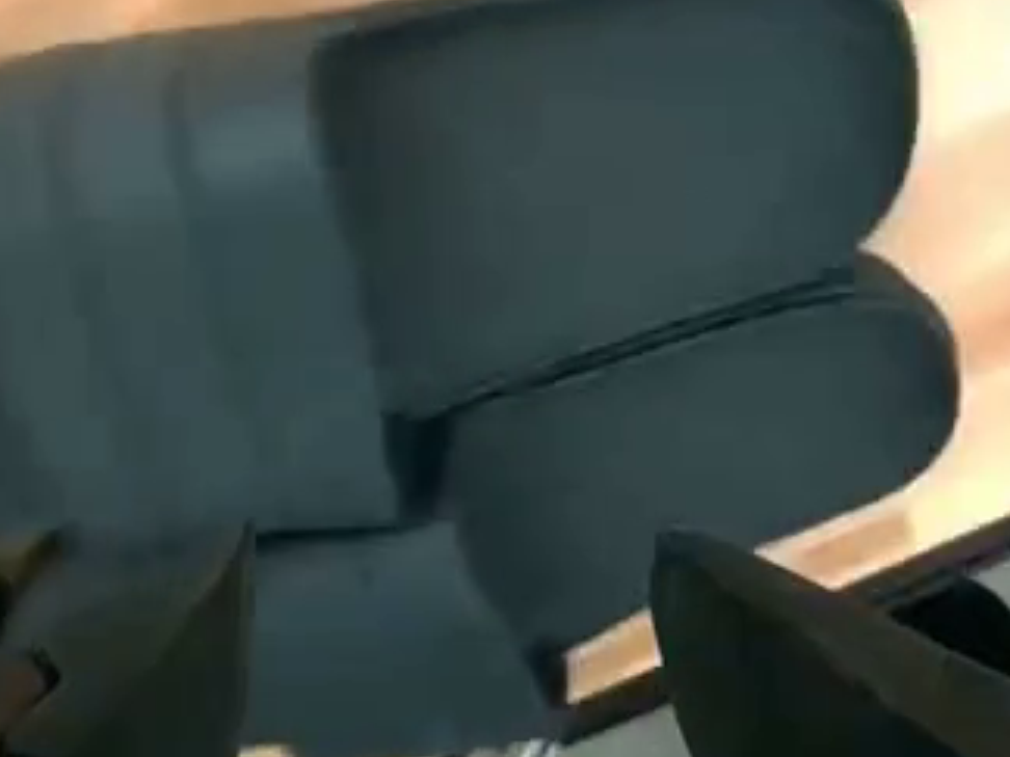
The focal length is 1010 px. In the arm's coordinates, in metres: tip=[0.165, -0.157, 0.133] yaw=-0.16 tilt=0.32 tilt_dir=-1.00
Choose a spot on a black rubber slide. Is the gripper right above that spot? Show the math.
Black rubber slide: at (213, 244)
Where the gripper would land: (306, 210)
Error right in the picture ≈ -0.017 m
Error up in the picture ≈ -0.007 m
Picture right, in the arm's axes = (cos(yaw), sin(yaw)) = (cos(-0.16), sin(-0.16)) = (0.987, -0.159)
Picture up, in the arm's axes = (-sin(yaw), cos(yaw)) = (0.159, 0.987)
Move = error right × picture right + error up × picture up = -0.017 × (0.987, -0.159) + (-0.007) × (0.159, 0.987) = (-0.018, -0.004) m
Goal = tip + move = (0.165, -0.157) + (-0.018, -0.004) = (0.147, -0.161) m
Length of the move = √((-0.018)² + (-0.004)²) = 0.018 m
Lined up (within 0.02 m)? 0.018 < 0.02, so yes
